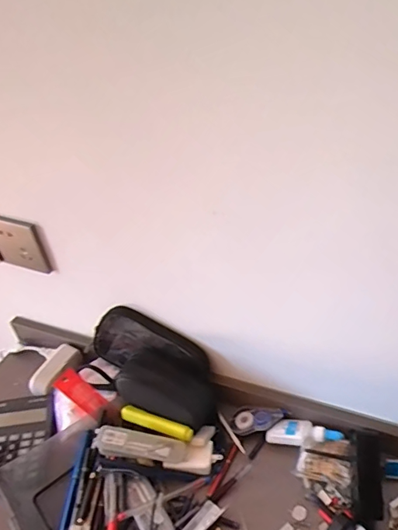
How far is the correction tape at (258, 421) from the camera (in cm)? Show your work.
Edges: (232, 416), (287, 416)
Real span ≈ 8.3 cm
Span in the image = 287 - 232 = 55 px
Focal length ≈ 450 px
Depth = focal length · real span / span in the image = 450 · 8.3 / 55 = 67.9 cm
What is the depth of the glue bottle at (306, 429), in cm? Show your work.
Edges: (268, 430), (344, 438)
Real span ≈ 11.2 cm
Span in the image = √((344 - 268)² + (438 - 430)²) = 76 px
Depth = focal length · real span / span in the image = 450 · 11.2 / 76 = 66.3 cm
